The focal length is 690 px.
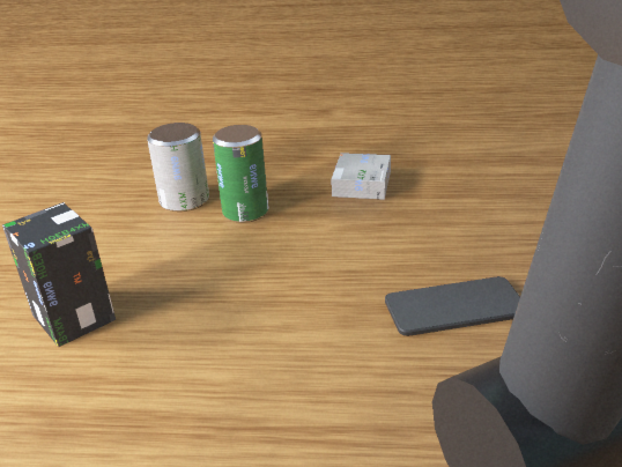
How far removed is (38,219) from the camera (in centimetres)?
74.6

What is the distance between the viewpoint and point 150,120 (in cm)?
129.1

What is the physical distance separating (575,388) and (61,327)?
556 millimetres

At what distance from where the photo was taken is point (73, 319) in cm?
75.5

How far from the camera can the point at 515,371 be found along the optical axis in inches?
16.20

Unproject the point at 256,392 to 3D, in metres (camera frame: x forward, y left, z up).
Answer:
(0.687, 0.055, -0.158)

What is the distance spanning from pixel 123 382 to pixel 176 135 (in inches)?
14.94

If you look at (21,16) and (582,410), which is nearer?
(582,410)

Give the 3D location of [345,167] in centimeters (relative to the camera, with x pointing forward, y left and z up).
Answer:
(102.8, -5.0, 9.8)

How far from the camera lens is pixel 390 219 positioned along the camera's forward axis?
0.95 m

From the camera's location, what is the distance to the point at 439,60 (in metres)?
1.50

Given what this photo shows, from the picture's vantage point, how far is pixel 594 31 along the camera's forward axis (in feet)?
0.89

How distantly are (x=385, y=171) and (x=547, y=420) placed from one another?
635mm

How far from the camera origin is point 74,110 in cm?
135.4

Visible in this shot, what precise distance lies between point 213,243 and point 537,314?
1.976ft

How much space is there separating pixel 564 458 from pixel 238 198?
612mm

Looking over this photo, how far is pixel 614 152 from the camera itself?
299 millimetres

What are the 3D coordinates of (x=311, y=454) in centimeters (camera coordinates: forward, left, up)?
(61.8, 0.0, -19.8)

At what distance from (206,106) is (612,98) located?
111.0cm
